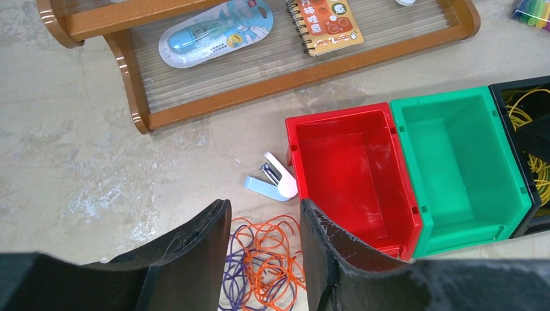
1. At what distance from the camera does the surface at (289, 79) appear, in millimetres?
about 379 millimetres
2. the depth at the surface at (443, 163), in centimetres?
about 38 centimetres
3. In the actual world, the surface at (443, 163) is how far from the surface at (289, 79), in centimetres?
about 24 centimetres
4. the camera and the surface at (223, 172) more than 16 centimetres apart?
yes
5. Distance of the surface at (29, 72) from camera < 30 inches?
yes
